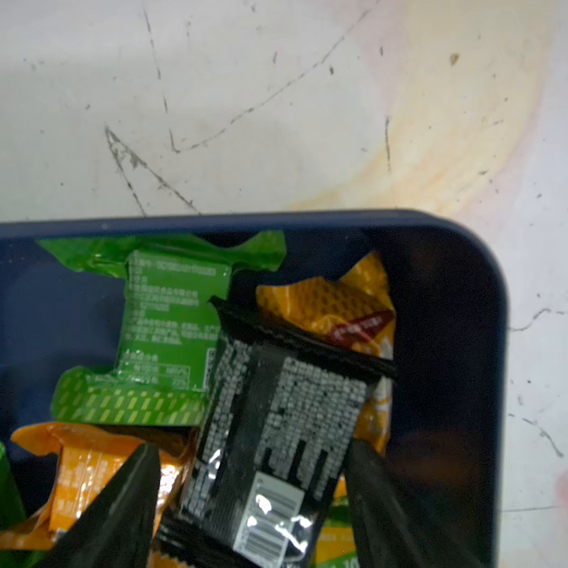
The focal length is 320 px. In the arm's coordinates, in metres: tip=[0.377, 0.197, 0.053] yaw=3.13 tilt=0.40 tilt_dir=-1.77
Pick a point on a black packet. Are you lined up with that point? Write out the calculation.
Black packet: at (283, 417)
Going straight down, the gripper lands at: (251, 461)
Error right in the picture ≈ 0.009 m
Error up in the picture ≈ 0.014 m
Picture right, in the arm's axes = (cos(yaw), sin(yaw)) = (cos(3.13), sin(3.13)) = (-1.000, 0.012)
Picture up, in the arm's axes = (-sin(yaw), cos(yaw)) = (-0.012, -1.000)
Move = error right * picture right + error up * picture up = 0.009 * (-1.000, 0.012) + 0.014 * (-0.012, -1.000) = (-0.009, -0.014) m
Target = tip + move = (0.377, 0.197) + (-0.009, -0.014) = (0.368, 0.183) m
Length of the move = sqrt((-0.009)^2 + (-0.014)^2) = 0.017 m
Lined up (within 0.02 m)? 0.017 < 0.02, so yes
